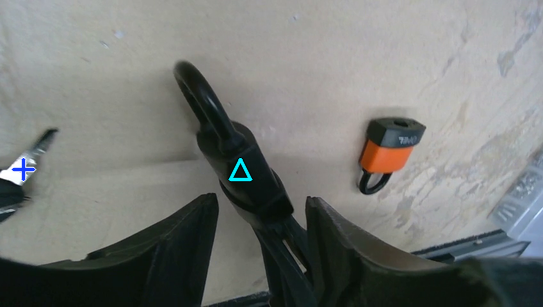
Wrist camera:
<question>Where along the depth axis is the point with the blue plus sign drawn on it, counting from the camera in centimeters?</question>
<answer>13.0</answer>
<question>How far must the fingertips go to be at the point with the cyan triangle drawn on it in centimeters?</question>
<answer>3.1</answer>
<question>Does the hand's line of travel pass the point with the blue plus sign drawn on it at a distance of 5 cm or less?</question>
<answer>Nope</answer>
